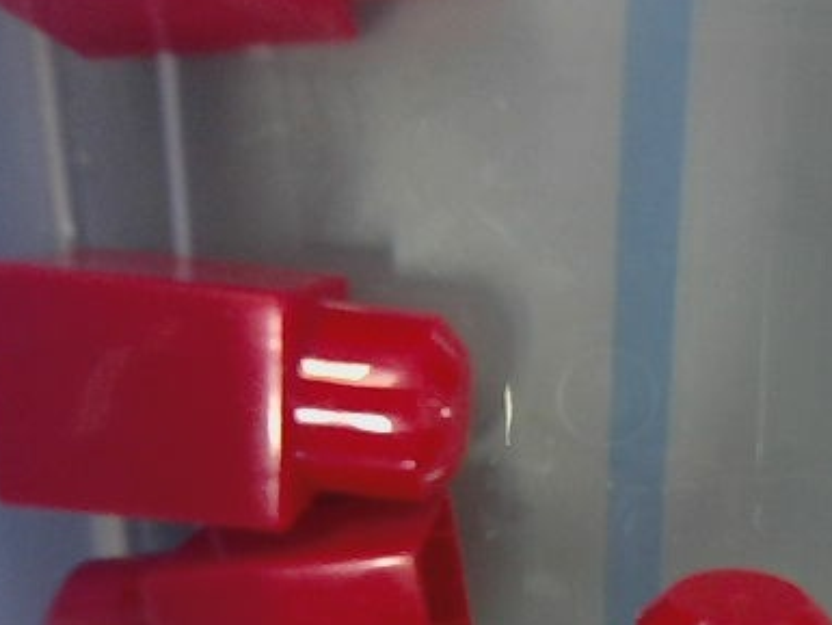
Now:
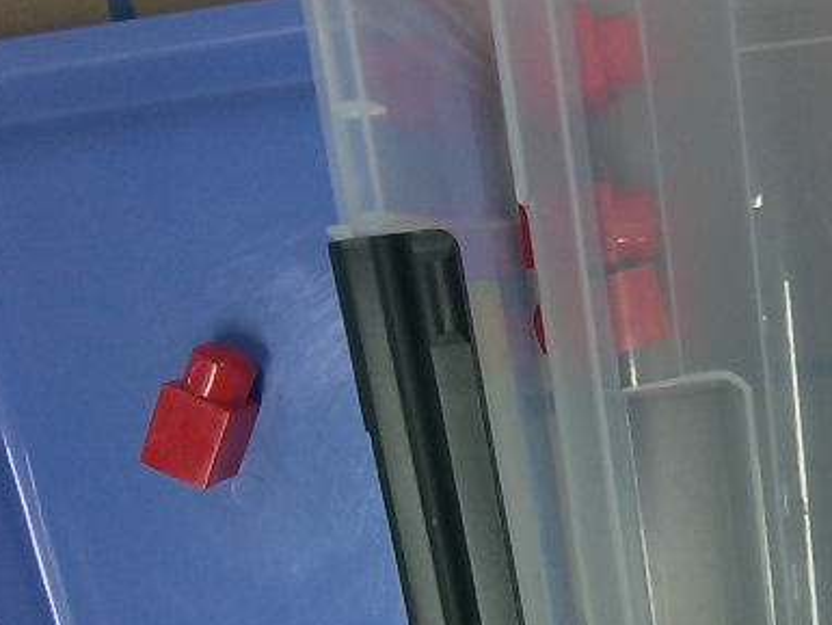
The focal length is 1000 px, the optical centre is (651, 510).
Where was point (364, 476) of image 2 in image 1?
out of view
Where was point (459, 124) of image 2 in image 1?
out of view
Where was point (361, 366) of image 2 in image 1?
out of view
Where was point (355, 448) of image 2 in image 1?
out of view
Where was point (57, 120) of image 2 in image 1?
out of view
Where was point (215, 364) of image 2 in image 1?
out of view
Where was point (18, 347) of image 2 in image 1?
out of view
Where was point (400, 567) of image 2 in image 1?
out of view
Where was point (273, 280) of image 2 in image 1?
out of view
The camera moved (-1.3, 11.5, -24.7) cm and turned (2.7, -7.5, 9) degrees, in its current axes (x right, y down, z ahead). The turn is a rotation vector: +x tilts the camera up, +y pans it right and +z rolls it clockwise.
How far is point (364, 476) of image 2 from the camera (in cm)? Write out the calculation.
Match in image 1: out of view, so can't triangulate
Estimated depth ≈ 45.9 cm
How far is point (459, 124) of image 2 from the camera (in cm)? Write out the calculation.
Match in image 1: out of view, so can't triangulate
Estimated depth ≈ 34.7 cm
